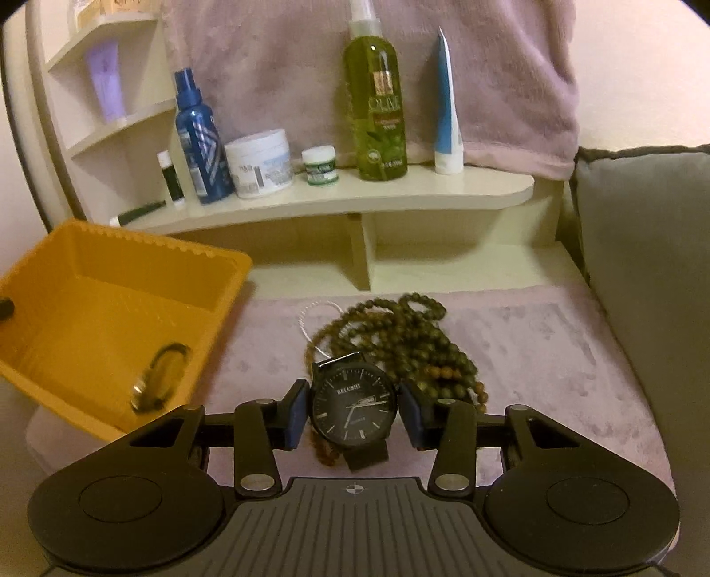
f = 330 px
(1) Find the distance between point x=230, y=517 and the camera. Report lengths in millimeters. No need to be exact.
Solution: 47 mm
(2) Find the distance between point x=552, y=72 and the camera. Report lengths in millimeters. No need to be exact.
Solution: 216 mm
(3) Find the distance between point x=115, y=271 and the camera. Report lengths in millimeters. No need to be exact.
Solution: 315 mm
(4) Find the distance between point x=492, y=244 and the camera. Report lengths in millimeters. No need to be exact.
Solution: 370 mm
(5) Find the distance between point x=188, y=410 and the camera. Report lengths in millimeters. No need to be exact.
Solution: 82 mm
(6) Find the distance between point x=186, y=53 and the camera. Report lengths in millimeters. No need to be exact.
Solution: 249 mm
